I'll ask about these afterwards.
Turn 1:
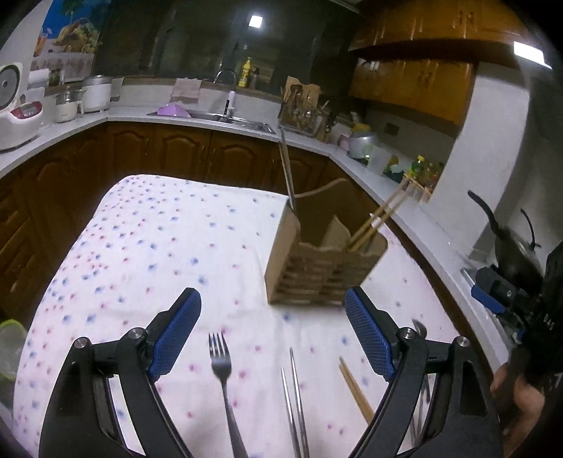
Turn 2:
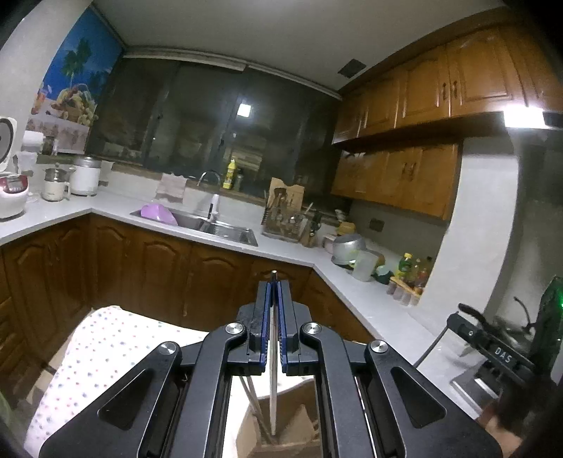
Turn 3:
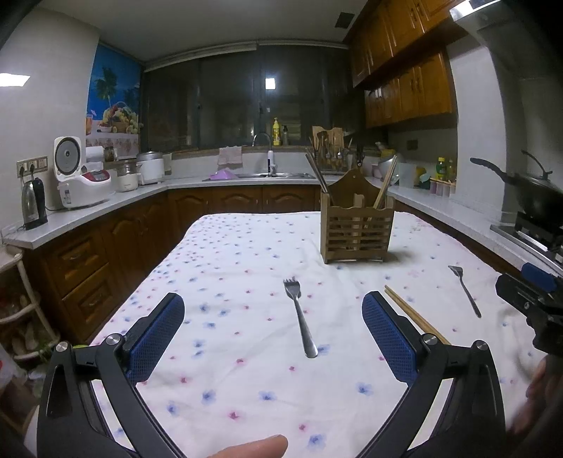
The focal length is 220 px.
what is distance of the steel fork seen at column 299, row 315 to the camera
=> about 28.1 centimeters
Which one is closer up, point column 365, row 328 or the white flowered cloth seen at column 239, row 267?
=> point column 365, row 328
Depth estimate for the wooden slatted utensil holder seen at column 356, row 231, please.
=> about 40.1 centimeters
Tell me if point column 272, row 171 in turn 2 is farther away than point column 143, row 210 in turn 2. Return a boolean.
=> true
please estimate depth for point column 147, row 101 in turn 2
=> about 149.5 centimeters
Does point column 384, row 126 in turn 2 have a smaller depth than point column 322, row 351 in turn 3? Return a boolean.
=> false
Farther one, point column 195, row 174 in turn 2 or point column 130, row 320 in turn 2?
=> point column 195, row 174 in turn 2
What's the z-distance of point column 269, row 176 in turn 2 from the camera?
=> about 181.8 centimeters
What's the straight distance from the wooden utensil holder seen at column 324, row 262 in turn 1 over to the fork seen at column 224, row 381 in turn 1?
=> about 18.9 centimeters
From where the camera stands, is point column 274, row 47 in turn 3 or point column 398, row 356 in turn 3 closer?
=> point column 398, row 356 in turn 3
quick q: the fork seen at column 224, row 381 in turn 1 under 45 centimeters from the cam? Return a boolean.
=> true
